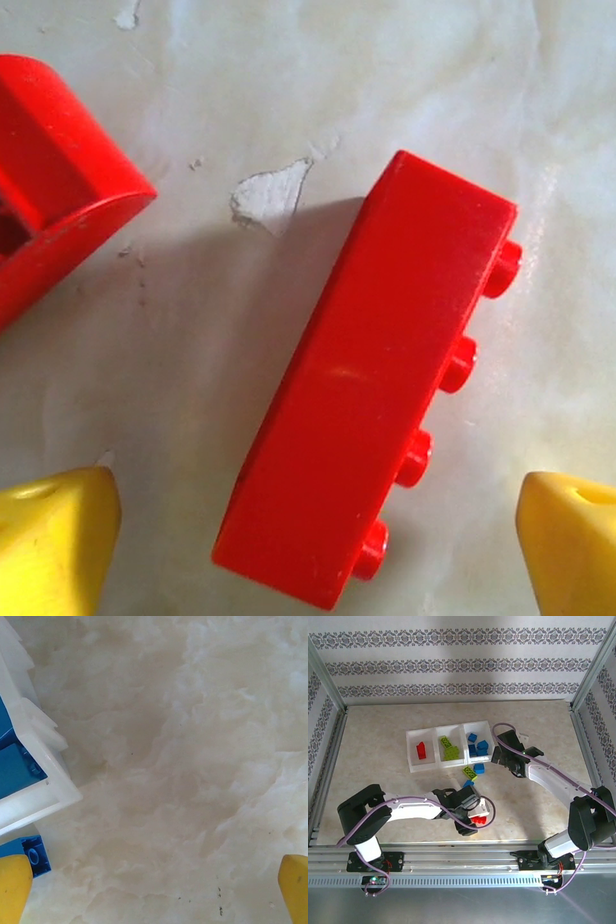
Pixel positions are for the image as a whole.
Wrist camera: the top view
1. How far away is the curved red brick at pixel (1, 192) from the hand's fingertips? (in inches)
2.9 in.
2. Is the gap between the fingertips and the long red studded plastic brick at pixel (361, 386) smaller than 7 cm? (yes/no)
Yes.
